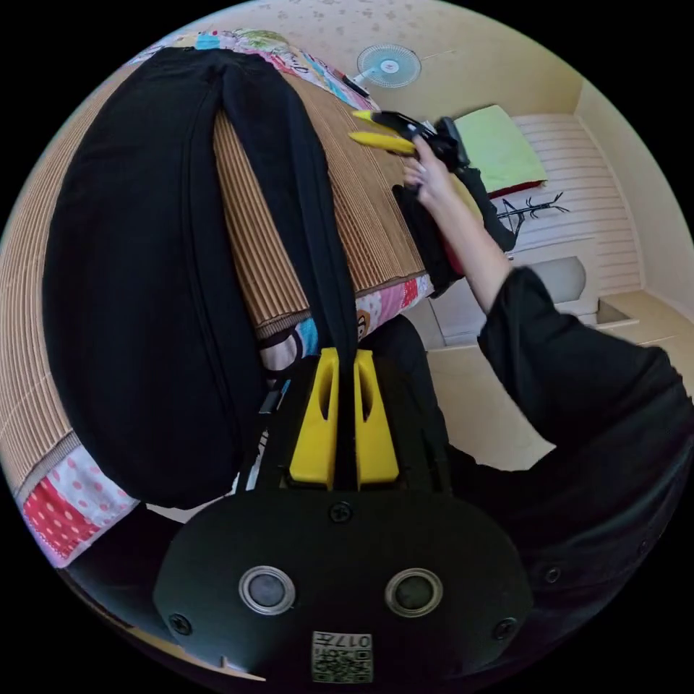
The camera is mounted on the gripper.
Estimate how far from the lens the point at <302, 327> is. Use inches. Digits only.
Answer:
8.3
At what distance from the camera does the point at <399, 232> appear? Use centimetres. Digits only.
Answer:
43.1
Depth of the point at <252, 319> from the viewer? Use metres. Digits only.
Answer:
0.170
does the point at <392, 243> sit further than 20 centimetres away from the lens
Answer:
Yes
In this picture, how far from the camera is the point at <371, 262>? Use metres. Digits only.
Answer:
0.320
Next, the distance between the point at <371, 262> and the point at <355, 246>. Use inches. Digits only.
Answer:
1.6
